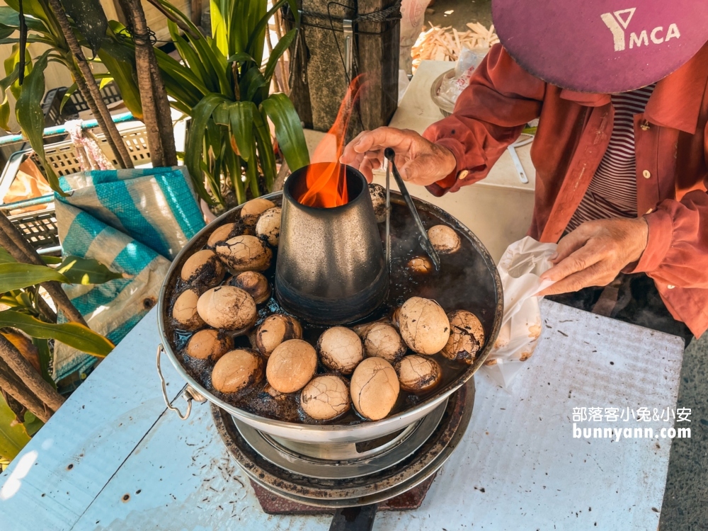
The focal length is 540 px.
Q1. To pick up the large metal wok at (460,294), how wide is it across?
A1. 32.9 cm

Q2. how wide the cracked tea egg at (374,388) is?
A2. 4.2 cm

Q3. What's the spatial distance between the metal tongs at (410,208) and the white plastic bag at (520,307)?
A3. 18.6 cm

Q4. Compute the depth of the white plastic bag at (520,307) in camera coordinates.
A4. 63.0 cm

